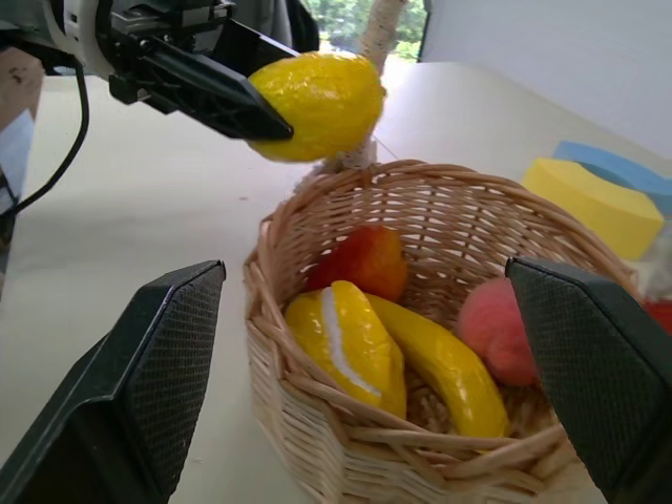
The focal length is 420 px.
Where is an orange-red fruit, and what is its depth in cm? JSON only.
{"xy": [362, 263], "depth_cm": 26.4}
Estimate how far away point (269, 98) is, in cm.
18.6
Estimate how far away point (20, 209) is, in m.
0.347
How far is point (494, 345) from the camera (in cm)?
22.5
